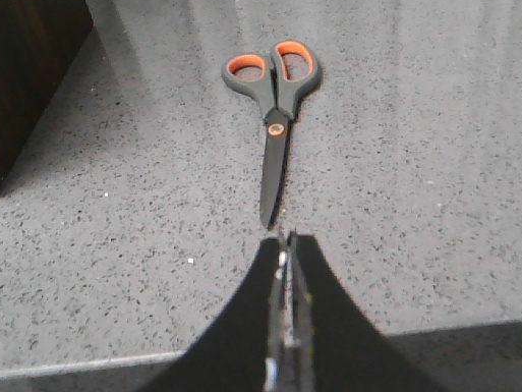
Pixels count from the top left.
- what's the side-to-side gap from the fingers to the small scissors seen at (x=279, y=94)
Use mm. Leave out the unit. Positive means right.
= -4
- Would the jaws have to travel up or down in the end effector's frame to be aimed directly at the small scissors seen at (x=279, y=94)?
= down
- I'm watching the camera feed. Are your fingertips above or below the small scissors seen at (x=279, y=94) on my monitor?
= Below
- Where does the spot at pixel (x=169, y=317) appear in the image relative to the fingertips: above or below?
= Below
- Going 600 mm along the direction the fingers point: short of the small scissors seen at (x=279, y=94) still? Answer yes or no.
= No
